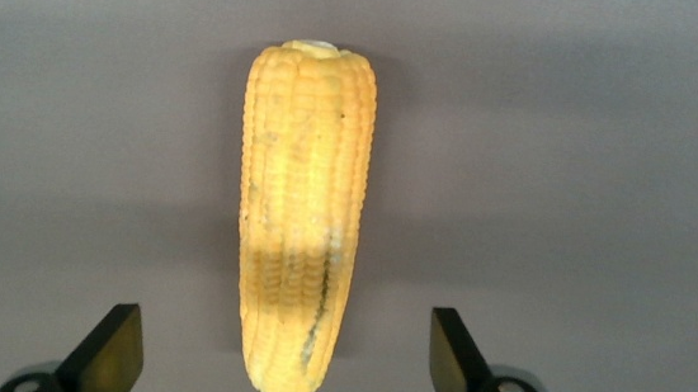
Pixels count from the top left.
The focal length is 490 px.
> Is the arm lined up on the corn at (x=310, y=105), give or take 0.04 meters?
no
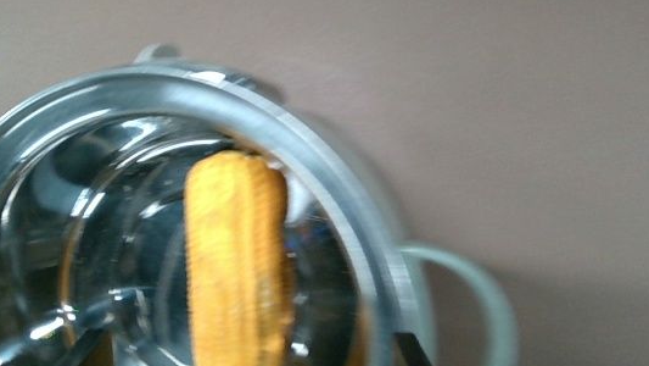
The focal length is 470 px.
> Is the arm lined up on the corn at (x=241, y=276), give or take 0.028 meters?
yes
